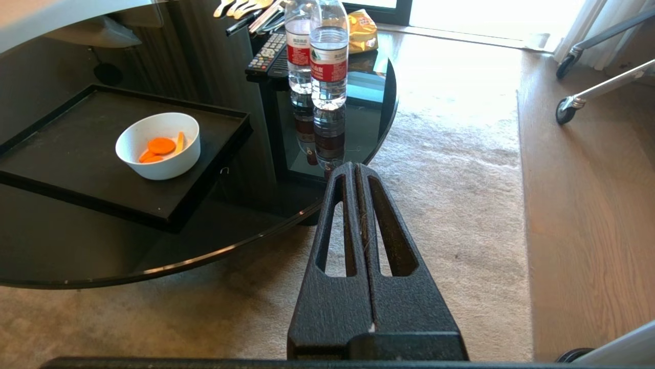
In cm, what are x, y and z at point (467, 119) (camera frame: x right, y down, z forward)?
(54.5, -26.3, 129.6)

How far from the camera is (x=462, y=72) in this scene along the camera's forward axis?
1521 millimetres

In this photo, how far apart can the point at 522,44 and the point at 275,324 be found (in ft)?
5.917

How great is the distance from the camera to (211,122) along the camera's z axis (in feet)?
1.916

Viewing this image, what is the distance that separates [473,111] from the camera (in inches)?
52.16

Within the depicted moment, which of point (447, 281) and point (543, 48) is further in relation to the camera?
point (543, 48)

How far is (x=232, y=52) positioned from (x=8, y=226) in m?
0.538

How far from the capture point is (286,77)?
0.682 meters

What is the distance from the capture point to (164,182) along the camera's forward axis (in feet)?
1.615

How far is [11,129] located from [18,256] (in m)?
0.308

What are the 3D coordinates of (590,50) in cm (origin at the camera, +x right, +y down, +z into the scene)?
(123.5, -64.2, 154.4)

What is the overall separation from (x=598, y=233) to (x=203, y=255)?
109.1cm

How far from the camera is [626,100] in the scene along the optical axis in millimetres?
1367

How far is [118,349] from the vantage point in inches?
29.16

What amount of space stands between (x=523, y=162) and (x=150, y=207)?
1153 millimetres

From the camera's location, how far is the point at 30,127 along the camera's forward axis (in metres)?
0.569

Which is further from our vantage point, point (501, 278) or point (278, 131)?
point (501, 278)

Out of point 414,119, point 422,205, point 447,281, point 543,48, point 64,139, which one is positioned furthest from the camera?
point 543,48

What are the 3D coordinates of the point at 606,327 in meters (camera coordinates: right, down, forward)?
(0.659, 0.338, 0.778)

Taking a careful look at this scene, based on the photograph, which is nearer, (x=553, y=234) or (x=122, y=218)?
(x=122, y=218)

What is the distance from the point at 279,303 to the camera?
811 millimetres

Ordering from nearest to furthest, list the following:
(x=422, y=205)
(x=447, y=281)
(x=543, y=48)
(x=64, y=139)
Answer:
(x=64, y=139), (x=447, y=281), (x=422, y=205), (x=543, y=48)

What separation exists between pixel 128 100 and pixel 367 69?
1.604ft
